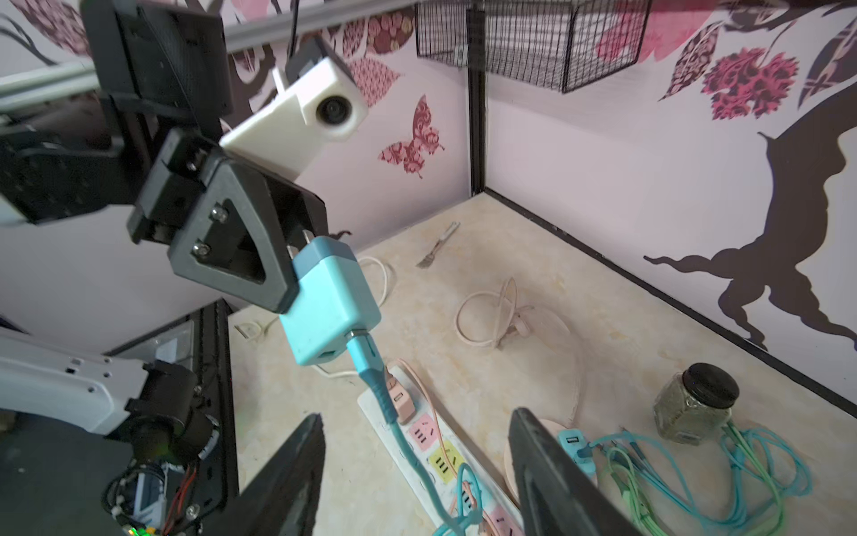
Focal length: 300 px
To bring the tool in line with the blue plug at column 329, row 306, nudge it left.
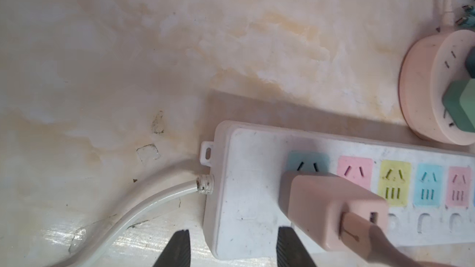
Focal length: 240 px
To bring the tool in line with the power strip at column 249, row 199, nudge it right.
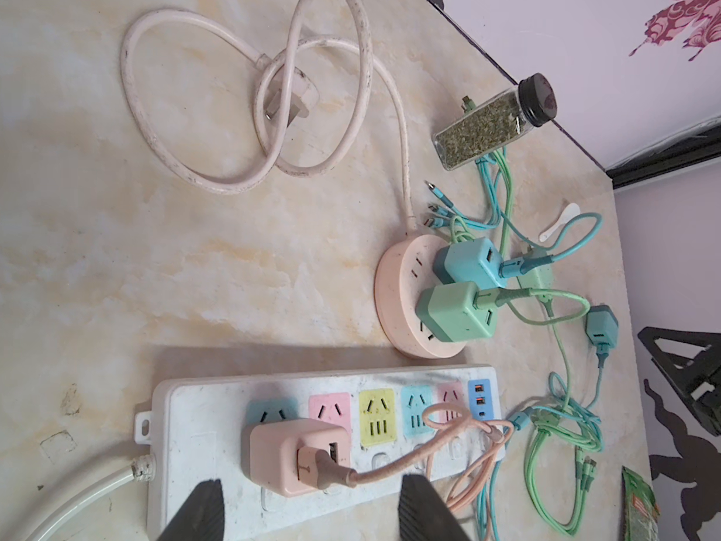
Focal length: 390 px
To bring the tool in line with the white power strip at column 203, row 405, nudge it left.
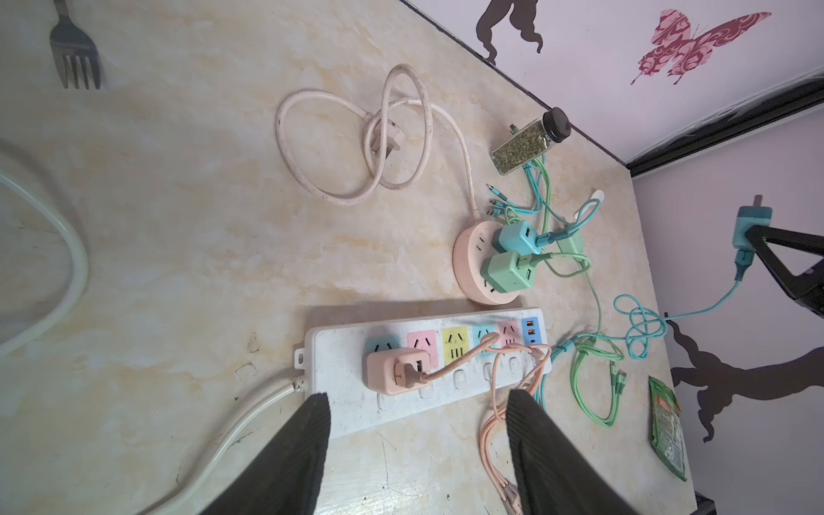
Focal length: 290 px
To bring the tool in line with the pink adapter at column 395, row 370, nudge it left.
